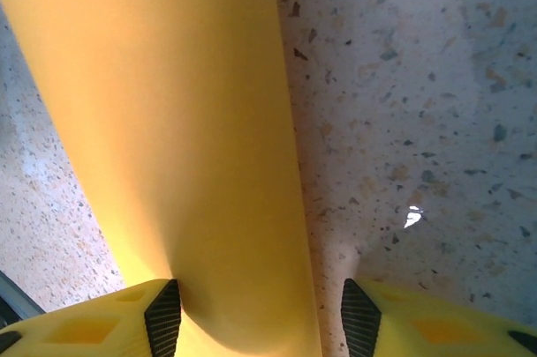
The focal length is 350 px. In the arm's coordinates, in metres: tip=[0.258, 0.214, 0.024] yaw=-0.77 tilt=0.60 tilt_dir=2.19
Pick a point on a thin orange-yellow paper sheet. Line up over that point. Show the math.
Thin orange-yellow paper sheet: at (151, 48)
Spot straight below the gripper: (260, 295)
Error right in the image ≈ -0.017 m
Error up in the image ≈ 0.063 m
Image right, in the arm's axes = (cos(yaw), sin(yaw)) = (cos(-0.77), sin(-0.77)) = (0.718, -0.696)
Image up, in the arm's axes = (-sin(yaw), cos(yaw)) = (0.696, 0.718)
Move = error right × image right + error up × image up = -0.017 × (0.718, -0.696) + 0.063 × (0.696, 0.718) = (0.032, 0.057) m
Goal = tip + move = (0.258, 0.214) + (0.032, 0.057) = (0.290, 0.271) m
Distance to move = √(0.032² + 0.057²) = 0.065 m
Already lined up (within 0.02 m)? 0.065 ≥ 0.02, so no
